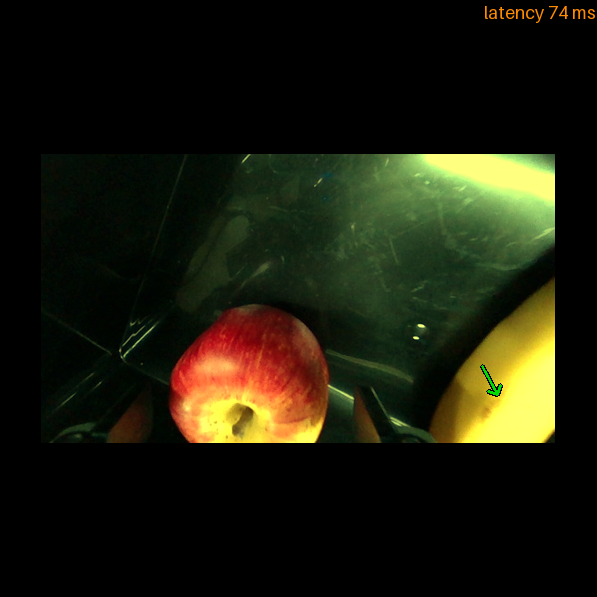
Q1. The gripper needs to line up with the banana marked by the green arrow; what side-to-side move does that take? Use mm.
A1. right by 107

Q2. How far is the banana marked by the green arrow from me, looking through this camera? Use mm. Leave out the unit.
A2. 147

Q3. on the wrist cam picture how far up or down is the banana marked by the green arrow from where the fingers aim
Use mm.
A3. up by 12

